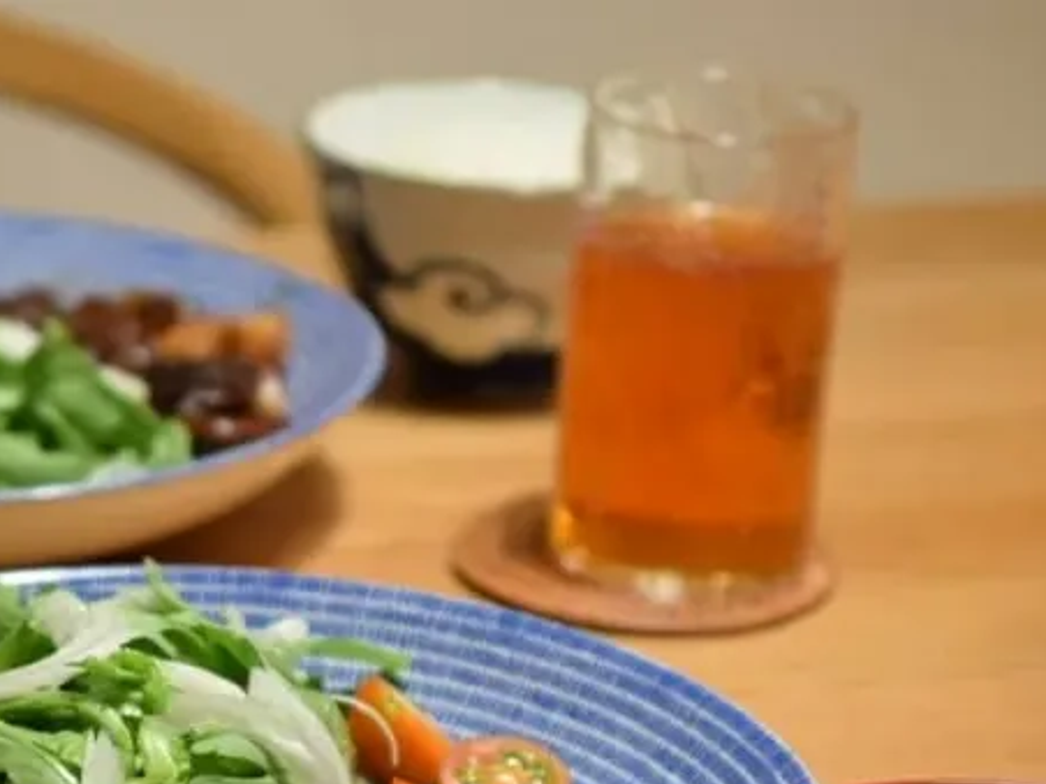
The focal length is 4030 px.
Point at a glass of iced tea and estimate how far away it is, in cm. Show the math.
Location: (700, 341)
Edge pixels: (686, 623), (723, 68)
Size in the image = sqrt((723 - 686)**2 + (623 - 68)**2) = 556 px
True size ~ 13.3 cm
Depth = focal length * true size / size in the image = 4030 * 13.3 / 556 = 96.4 cm
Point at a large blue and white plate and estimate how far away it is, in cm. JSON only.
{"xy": [463, 678], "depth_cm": 87.8}
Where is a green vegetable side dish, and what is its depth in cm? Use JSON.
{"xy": [89, 750], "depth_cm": 79.2}
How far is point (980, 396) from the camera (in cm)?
113.2
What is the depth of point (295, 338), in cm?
108.0
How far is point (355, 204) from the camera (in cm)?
110.1
